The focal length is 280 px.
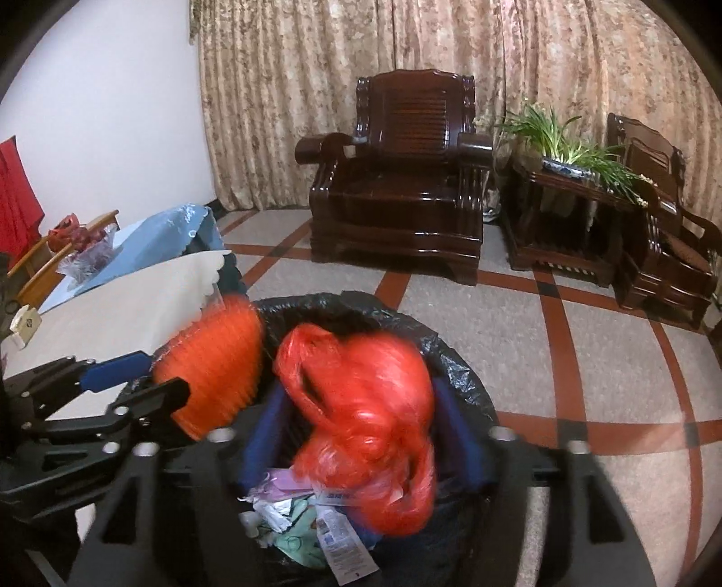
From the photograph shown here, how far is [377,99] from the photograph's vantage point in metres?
1.322

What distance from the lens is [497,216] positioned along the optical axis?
1.589m

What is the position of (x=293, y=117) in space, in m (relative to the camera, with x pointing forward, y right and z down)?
(1.704, -0.509, -1.447)

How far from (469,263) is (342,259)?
63.4cm

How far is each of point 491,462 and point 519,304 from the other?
113.4 centimetres

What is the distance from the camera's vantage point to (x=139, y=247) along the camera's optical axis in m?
0.618

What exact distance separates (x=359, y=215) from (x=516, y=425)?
3.267 ft

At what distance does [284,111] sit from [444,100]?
1.204m

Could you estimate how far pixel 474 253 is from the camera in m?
1.055

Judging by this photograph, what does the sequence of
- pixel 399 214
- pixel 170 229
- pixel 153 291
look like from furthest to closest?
pixel 399 214
pixel 170 229
pixel 153 291

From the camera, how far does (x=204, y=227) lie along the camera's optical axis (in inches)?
37.36

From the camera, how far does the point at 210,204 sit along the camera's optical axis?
224.5 centimetres

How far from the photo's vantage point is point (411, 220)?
1.089 m

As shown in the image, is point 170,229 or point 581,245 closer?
point 170,229

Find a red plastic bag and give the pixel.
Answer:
(361, 416)

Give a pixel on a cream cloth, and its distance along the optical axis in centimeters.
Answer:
(136, 298), 38.8 centimeters

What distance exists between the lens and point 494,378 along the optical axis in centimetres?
77.6

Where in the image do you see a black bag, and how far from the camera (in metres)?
(456, 366), 0.199 metres

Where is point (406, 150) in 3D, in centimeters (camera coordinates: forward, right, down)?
(141.1, 26.3, -91.3)

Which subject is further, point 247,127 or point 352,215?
point 247,127
